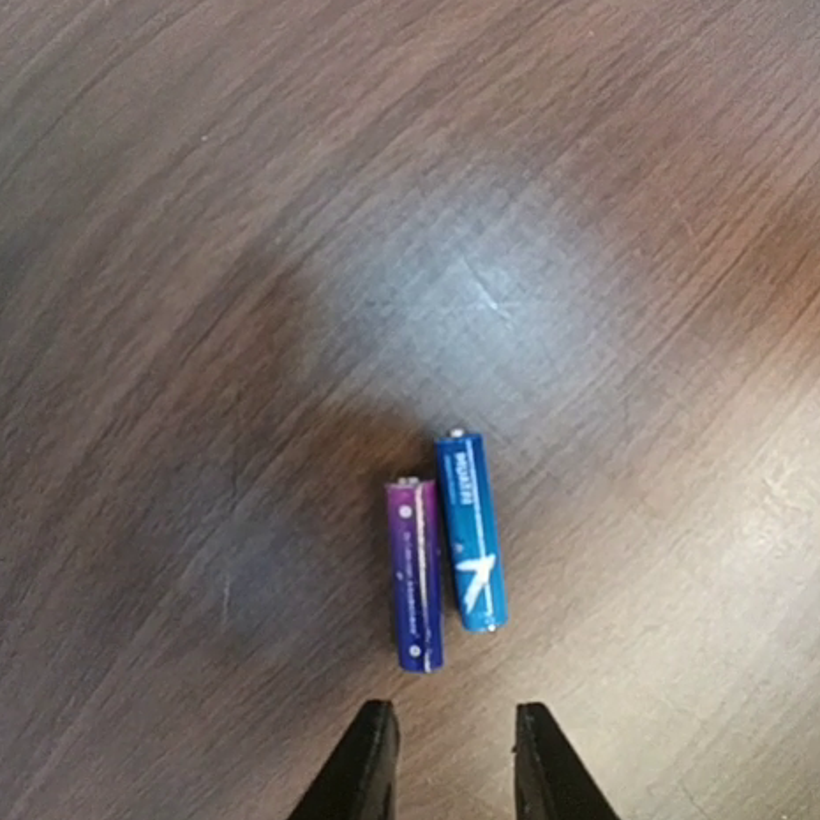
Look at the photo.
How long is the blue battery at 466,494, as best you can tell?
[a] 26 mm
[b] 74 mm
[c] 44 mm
[c] 44 mm
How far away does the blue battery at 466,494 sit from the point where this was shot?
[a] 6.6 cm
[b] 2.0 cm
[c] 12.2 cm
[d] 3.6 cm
[c] 12.2 cm
